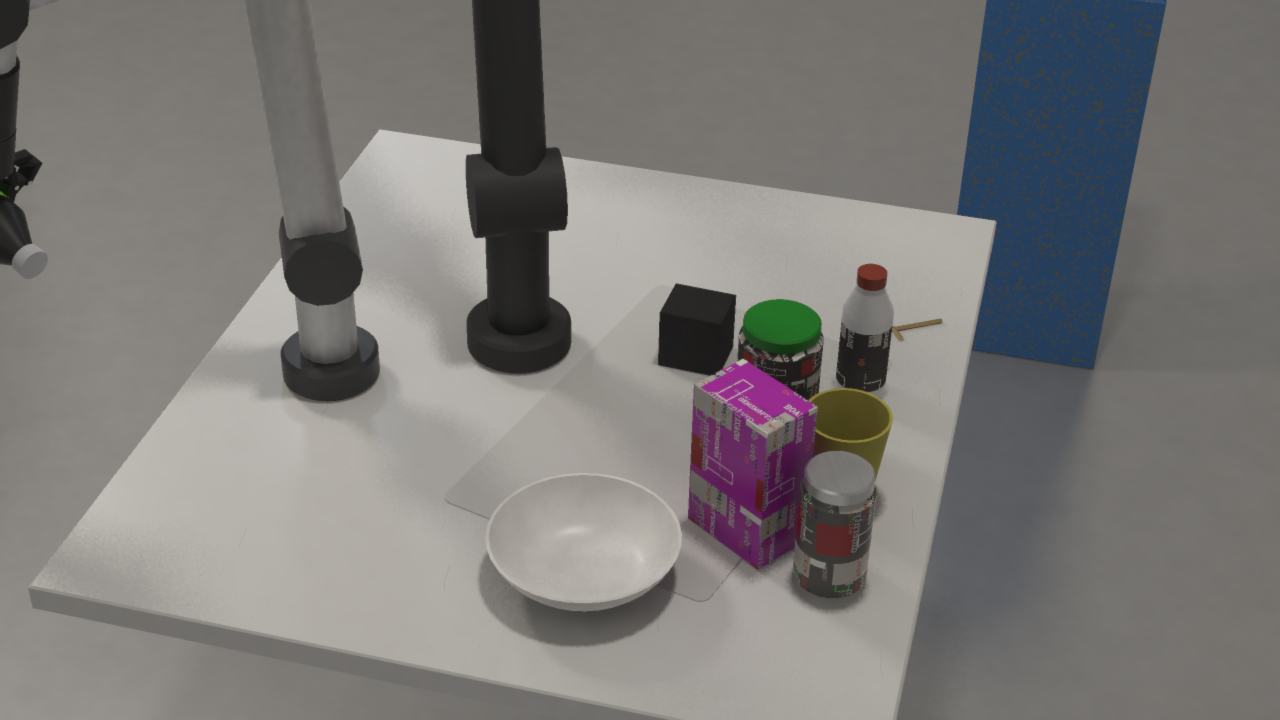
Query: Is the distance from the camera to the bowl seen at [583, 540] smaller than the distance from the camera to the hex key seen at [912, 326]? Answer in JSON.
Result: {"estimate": true}
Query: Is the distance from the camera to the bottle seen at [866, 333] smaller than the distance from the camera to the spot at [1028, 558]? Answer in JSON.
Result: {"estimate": true}
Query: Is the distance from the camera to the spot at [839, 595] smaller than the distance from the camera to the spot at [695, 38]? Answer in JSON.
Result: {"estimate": true}
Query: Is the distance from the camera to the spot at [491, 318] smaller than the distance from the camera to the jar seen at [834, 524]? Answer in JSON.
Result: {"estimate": false}
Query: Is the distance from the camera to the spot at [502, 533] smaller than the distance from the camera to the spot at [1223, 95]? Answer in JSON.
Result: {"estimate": true}
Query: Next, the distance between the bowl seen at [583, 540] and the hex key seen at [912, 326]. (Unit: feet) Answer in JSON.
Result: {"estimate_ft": 1.6}
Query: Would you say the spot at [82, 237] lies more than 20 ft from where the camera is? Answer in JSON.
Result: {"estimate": false}
